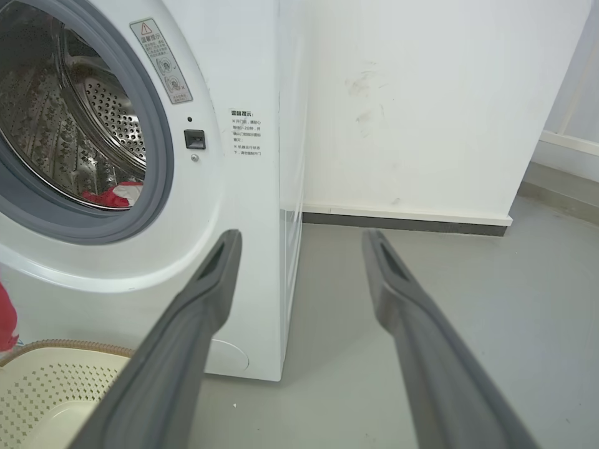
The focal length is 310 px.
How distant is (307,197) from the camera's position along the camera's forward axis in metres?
1.03

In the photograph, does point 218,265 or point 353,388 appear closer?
point 218,265

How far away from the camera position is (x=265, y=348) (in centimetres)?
52.9

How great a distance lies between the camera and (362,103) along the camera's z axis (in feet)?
2.80

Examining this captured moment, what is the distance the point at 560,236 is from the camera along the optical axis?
1028 millimetres

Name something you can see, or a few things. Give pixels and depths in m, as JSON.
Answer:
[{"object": "basket", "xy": [55, 387], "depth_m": 0.527}]

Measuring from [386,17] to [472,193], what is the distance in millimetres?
569

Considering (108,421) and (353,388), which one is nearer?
(108,421)

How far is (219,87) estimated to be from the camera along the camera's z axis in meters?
0.30

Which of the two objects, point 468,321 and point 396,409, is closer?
point 396,409

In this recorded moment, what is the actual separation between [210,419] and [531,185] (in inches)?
55.38

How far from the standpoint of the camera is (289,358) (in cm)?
65.3

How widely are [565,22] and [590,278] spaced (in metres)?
0.69

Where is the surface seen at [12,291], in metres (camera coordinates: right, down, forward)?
(-0.493, 0.116, 0.506)

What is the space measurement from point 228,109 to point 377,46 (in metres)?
0.63

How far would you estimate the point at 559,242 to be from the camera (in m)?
1.00

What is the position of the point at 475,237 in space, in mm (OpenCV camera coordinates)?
(587, 42, 1021)

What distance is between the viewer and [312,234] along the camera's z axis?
104.4 cm
